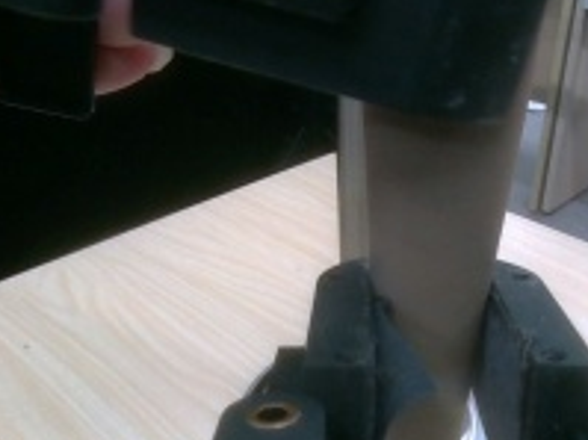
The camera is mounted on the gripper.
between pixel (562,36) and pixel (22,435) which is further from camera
pixel (562,36)
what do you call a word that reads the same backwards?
a palindrome
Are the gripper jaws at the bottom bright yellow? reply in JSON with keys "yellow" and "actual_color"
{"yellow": false, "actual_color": "dark grey-green, nearly black"}
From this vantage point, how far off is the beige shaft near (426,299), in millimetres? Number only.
77
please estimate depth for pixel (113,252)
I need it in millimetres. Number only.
552
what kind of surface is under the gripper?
It's a pale tabletop with a light wood grain.
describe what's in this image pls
A dark gripper's jaws are around an upright beige-grey object over a light wood-grain table, with a dark part across the top and a bit of a fingertip at the upper left.
